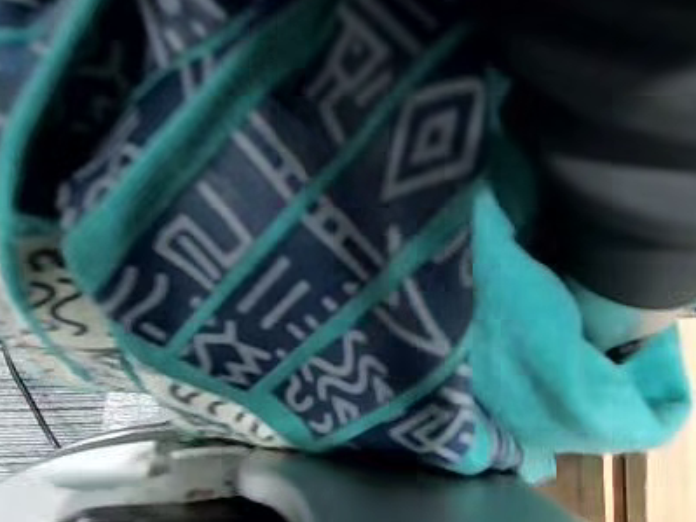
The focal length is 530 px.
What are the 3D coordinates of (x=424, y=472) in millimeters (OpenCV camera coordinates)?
(11, 30, 72)

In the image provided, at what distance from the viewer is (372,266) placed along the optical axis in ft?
0.228

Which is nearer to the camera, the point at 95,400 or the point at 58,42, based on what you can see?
the point at 58,42

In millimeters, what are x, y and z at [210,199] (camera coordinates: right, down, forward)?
(-17, -7, 69)

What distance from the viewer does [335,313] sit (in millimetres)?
67

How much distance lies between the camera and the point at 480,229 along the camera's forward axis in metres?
0.072

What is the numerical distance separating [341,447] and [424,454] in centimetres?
1.2

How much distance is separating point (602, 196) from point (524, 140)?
0.012m

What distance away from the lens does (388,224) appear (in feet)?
0.226

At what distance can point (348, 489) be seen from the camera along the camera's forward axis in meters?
0.065

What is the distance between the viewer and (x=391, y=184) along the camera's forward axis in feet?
0.225

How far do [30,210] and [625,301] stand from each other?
81 mm

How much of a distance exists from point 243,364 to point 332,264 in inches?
0.70

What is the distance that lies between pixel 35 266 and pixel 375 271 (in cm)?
4.7

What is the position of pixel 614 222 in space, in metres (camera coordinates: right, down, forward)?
(0.034, -0.005, 0.065)

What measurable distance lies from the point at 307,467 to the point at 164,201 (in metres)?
0.039

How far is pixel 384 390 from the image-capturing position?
66mm

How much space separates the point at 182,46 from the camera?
68mm

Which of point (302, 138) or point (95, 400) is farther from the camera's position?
point (95, 400)

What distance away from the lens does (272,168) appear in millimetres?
68
